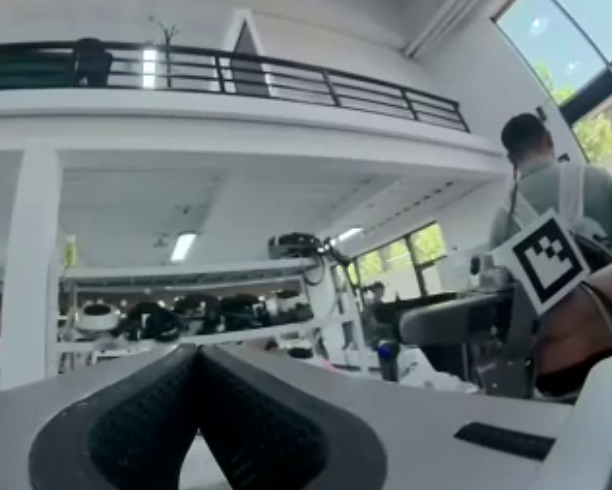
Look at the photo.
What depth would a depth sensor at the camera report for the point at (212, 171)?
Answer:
292 centimetres from the camera.
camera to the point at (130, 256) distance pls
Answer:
The point at (130, 256) sits about 476 centimetres away.
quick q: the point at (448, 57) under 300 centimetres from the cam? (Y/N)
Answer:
N
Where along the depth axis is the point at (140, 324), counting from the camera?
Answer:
That's 164 centimetres.
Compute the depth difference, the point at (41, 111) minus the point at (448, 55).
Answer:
Approximately -366 centimetres.
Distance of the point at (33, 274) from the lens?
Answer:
Depth: 123 centimetres.
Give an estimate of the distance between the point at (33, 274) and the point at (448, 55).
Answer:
It comes to 690 centimetres.
